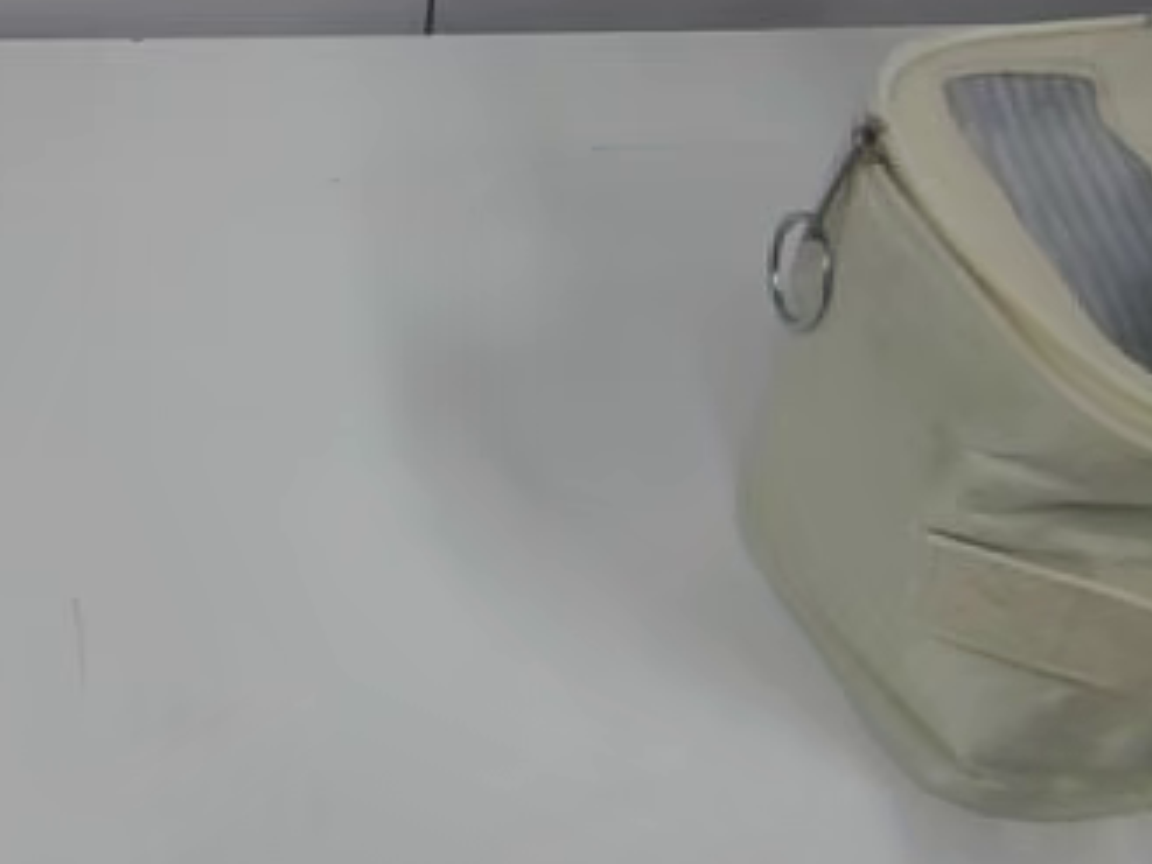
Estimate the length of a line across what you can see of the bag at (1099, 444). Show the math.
Actual span ~ 17.8 cm
Edge pixels: (1099, 22), (1099, 816)
Span in the image = 816 - 22 = 794 px
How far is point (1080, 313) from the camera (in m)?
0.315
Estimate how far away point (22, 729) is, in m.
0.400
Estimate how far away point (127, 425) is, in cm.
47.7
